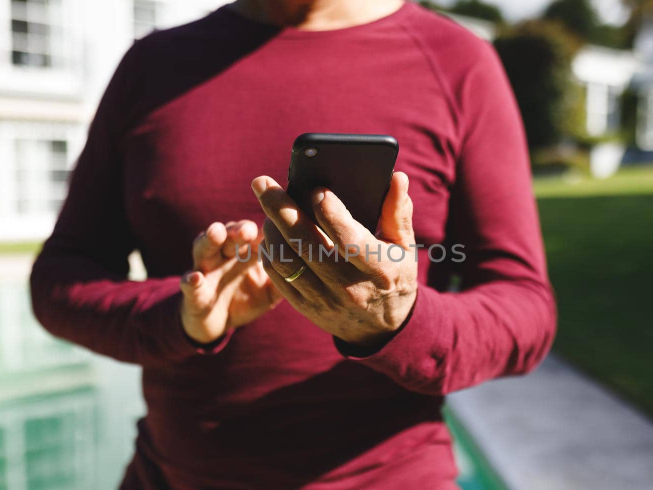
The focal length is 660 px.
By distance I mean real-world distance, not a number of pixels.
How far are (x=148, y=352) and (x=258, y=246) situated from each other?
279 millimetres

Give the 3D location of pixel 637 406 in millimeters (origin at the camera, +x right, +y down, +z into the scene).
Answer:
(2078, 1076, 4317)

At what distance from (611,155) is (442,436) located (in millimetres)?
26475

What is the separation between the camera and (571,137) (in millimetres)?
22802

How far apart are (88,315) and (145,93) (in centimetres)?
43

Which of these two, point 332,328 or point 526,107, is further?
point 526,107

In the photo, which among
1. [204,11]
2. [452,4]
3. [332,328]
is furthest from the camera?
[452,4]

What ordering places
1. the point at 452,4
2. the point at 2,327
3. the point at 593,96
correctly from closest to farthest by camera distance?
the point at 2,327
the point at 593,96
the point at 452,4

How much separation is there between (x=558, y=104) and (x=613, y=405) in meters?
18.3

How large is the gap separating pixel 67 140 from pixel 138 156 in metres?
15.6

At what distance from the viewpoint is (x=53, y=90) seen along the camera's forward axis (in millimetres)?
15371

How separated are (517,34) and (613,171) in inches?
269

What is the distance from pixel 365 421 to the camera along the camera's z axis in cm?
113

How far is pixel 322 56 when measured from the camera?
121cm

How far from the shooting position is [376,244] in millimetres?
763

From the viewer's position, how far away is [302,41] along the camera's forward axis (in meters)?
1.23

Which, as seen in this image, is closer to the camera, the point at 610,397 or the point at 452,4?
the point at 610,397

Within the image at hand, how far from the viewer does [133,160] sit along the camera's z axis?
123cm

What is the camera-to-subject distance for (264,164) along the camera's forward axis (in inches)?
45.2

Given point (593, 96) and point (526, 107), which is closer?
point (526, 107)

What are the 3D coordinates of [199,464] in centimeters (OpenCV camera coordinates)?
(-22, 38, 116)

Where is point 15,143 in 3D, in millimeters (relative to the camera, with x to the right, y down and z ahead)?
(-6911, -2261, 14912)

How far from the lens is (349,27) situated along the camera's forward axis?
124cm
